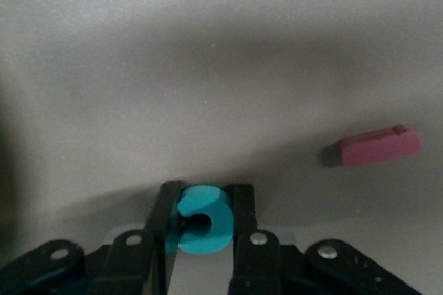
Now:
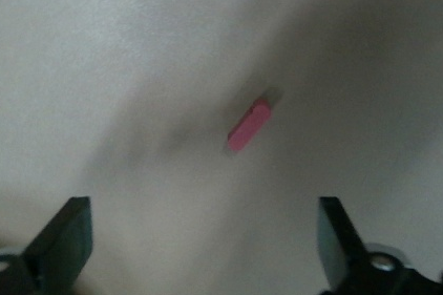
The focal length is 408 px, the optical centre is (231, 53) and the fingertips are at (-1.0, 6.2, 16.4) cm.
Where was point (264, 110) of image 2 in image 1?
[415, 141]
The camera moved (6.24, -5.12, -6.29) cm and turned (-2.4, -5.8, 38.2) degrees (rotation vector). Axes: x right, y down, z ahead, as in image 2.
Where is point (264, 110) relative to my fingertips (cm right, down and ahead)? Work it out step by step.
Same point in image 1: (415, 141)
Lens distortion: small
With the camera's turn undone = (415, 141) rotated by (2.4, 5.8, -38.2) degrees = (475, -24)
Disparity in x = 475 - 264 = 211 px
Pixels from centre = 475 - 231 = 244 px
Depth = (focal length × move right - pixels from centre × move ahead) / disparity = (408 × 6.24 - 244 × (-6.29)) / 211 = (2545.92 - (-1534.76)) / 211 = 4080.68 / 211 = 19.3 cm
Right of the camera = (x - centre x) × depth / focal length = (264 - 231) × 19.3 / 408 = 1.6 cm
Down from the camera = (y - centre y) × depth / focal length = (110 - 53) × 19.3 / 408 = 2.7 cm
Offset = (right, down, depth) - fingertips = (1.6, 2.7, 19.3) - (-1.0, 6.2, 16.4) = (2.6, -3.5, 2.9) cm
Would the fingertips close on that exact spot? no
